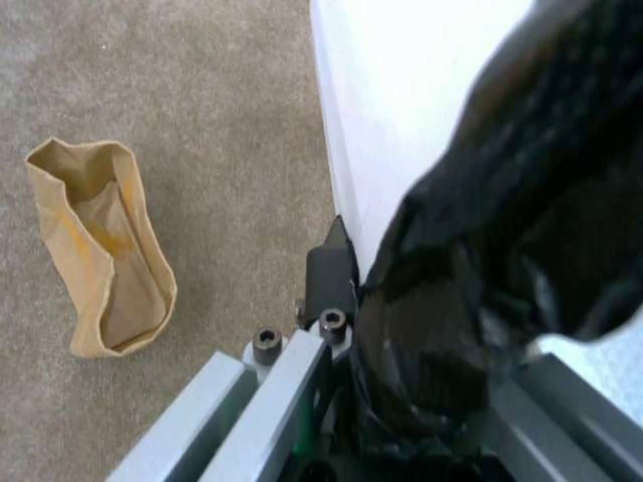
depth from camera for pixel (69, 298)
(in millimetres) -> 335 millimetres.
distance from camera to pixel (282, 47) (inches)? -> 20.4 inches.
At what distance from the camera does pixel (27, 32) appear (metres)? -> 0.391 metres.
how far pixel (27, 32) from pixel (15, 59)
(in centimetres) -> 3.2 centimetres.
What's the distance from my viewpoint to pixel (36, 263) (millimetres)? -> 333 millimetres.
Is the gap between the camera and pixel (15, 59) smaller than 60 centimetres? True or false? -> True.
